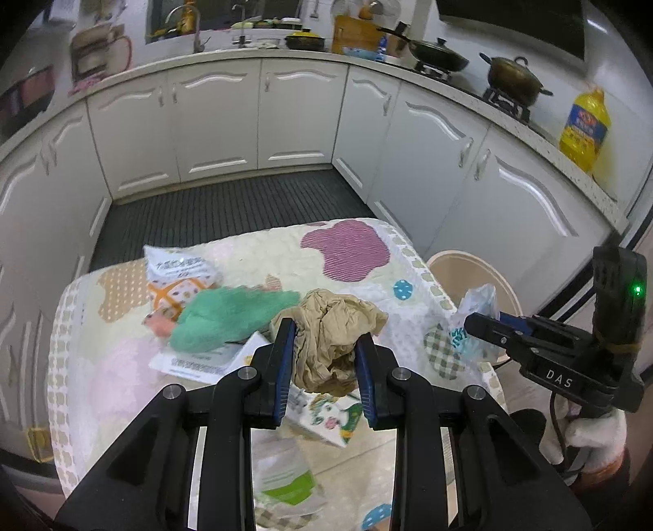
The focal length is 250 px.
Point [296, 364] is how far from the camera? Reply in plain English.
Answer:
111 millimeters or so.
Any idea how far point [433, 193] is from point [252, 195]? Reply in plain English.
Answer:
Close to 882 millimeters.
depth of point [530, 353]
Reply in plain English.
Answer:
Around 111 millimeters.
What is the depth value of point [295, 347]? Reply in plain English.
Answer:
The camera is 114 millimeters from point [295, 347].
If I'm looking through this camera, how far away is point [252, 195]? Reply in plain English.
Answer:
It's roughly 1240 millimeters from the lens.
